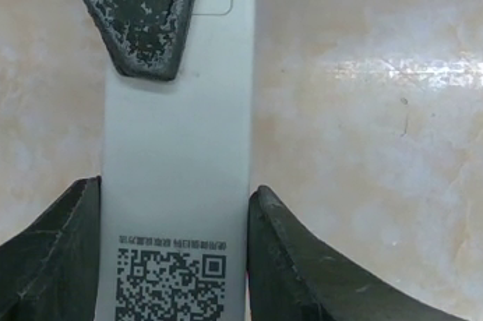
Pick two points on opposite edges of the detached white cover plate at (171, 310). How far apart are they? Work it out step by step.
Actual size ≈ 3.4 cm
Edges: (106, 85), (251, 90)
Size in the image = sqrt((251 - 106)^2 + (90 - 85)^2) = 145 px
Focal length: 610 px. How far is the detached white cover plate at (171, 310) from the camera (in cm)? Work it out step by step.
Distance from the camera = focal length * actual size / size in the image = 610 * 3.4 / 145 = 14.3 cm
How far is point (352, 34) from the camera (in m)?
0.338
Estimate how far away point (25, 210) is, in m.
0.369
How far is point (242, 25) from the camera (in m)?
0.137
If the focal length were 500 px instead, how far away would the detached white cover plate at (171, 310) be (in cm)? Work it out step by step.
Distance from the camera = focal length * actual size / size in the image = 500 * 3.4 / 145 = 11.7 cm
